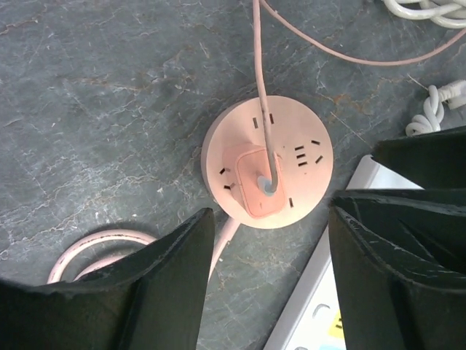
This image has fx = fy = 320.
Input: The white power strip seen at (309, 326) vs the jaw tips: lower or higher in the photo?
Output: lower
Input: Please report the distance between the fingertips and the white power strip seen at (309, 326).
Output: 16.5 cm
